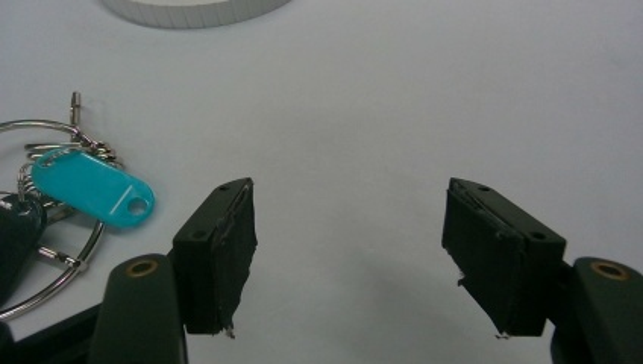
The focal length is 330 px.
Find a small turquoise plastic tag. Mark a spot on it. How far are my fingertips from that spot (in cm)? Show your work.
Where the fingertips would meet: at (347, 200), depth ≈ 11.2 cm
Small turquoise plastic tag: at (72, 176), depth ≈ 13.5 cm
Ahead = object depth - fingertip depth = 13.5 - 11.2 = 2.3 cm
Right of the fingertips ≈ -11.2 cm
Down from the fingertips ≈ -0.9 cm
Total distance = √(ahead² + right² + down²) = √(2.3² + (-11.2)² + (-0.9)²) = 11.5 cm
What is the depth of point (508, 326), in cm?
7.0
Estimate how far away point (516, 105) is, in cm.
18.1
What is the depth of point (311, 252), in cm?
13.8
